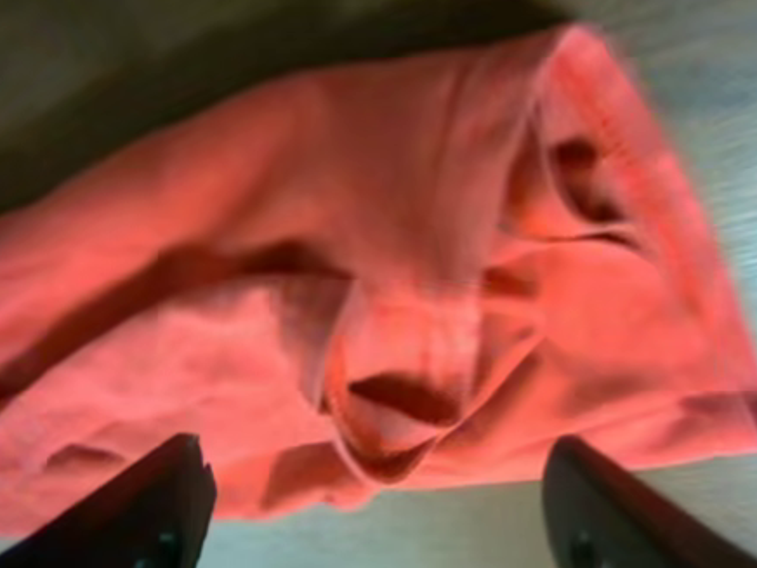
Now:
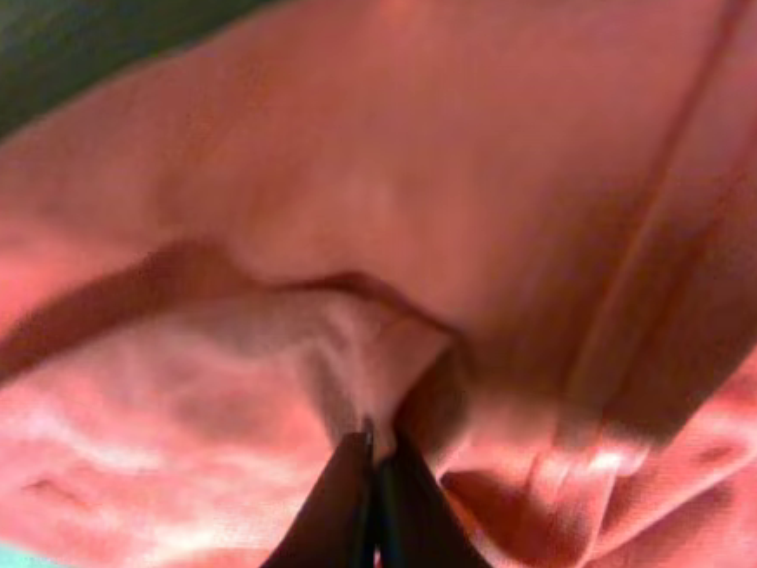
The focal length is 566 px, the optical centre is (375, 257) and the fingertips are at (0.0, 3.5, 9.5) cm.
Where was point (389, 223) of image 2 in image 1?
[312, 216]
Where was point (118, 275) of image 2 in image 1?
[130, 278]
